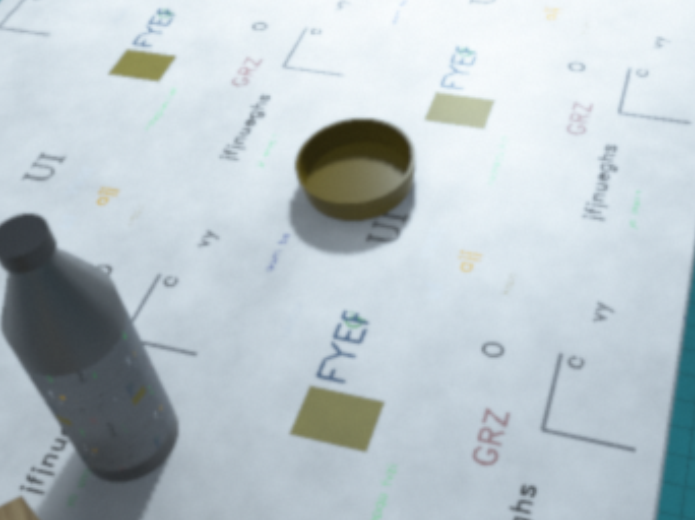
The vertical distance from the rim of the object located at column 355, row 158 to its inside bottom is 2.3 cm.
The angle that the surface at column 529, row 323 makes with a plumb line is 90 degrees.
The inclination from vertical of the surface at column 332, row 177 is 90 degrees.
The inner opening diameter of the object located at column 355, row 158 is 9.0 cm.
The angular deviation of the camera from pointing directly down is 40 degrees.
